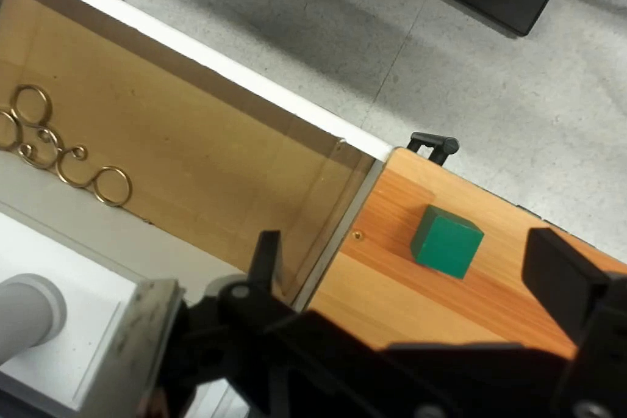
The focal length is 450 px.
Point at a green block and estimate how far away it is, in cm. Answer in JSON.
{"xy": [446, 240], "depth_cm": 25.4}
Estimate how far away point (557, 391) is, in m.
0.07
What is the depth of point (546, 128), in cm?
81.4
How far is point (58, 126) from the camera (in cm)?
38.0
